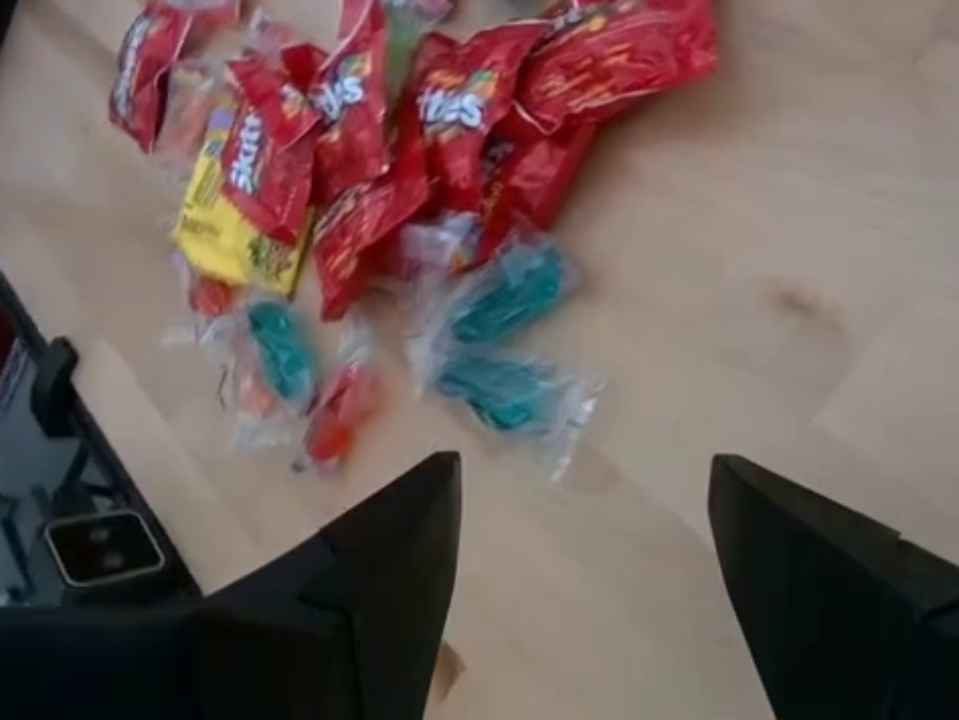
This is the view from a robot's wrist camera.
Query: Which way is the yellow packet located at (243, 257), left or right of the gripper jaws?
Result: left
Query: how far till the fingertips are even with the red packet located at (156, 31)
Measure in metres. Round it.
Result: 0.31 metres
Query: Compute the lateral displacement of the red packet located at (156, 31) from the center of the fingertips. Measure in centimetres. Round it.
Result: left by 22 centimetres
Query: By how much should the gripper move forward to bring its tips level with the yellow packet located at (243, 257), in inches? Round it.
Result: 8 inches
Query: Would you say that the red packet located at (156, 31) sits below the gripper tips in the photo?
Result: no
